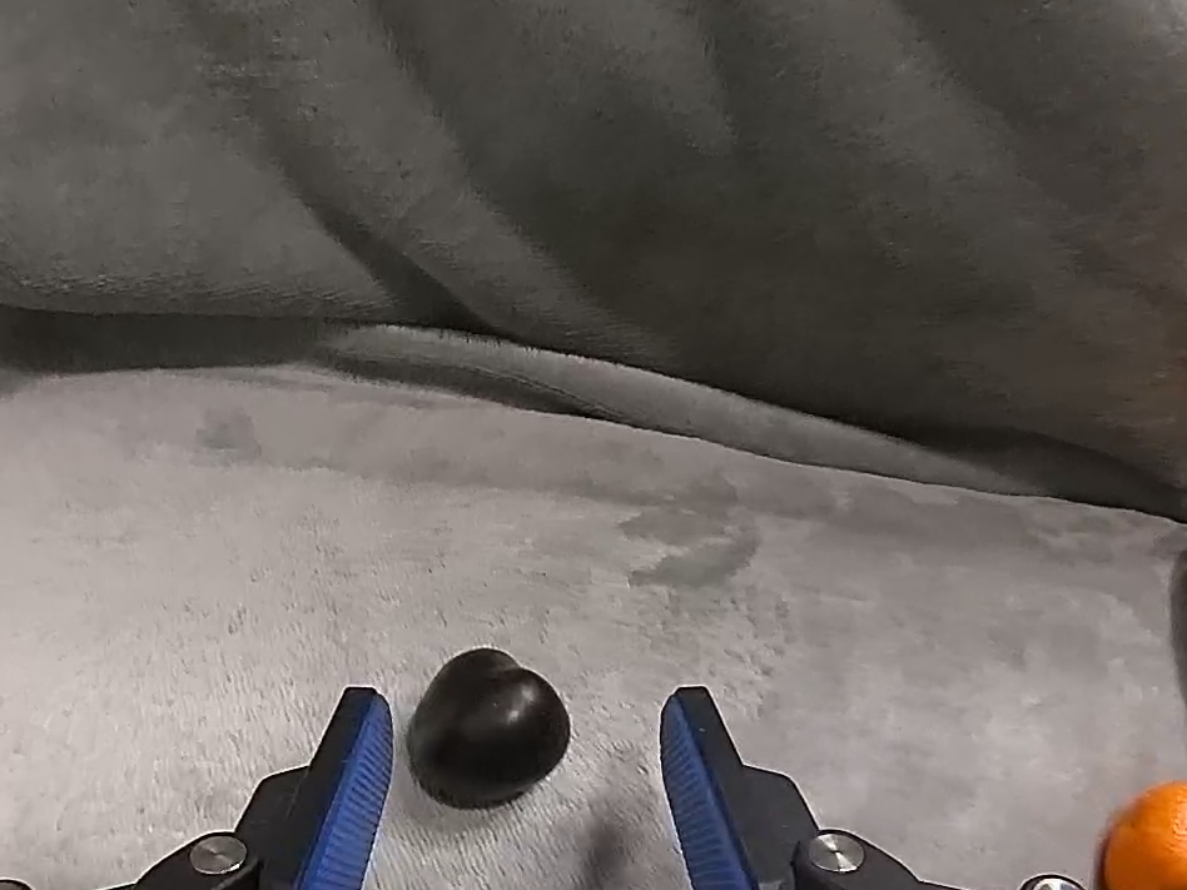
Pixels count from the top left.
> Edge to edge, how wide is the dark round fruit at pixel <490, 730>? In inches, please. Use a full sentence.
The physical width of the dark round fruit at pixel <490, 730> comes out to 1.0 inches.
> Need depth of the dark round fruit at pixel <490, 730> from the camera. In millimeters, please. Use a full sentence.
The distance from the camera to the dark round fruit at pixel <490, 730> is 122 millimeters.
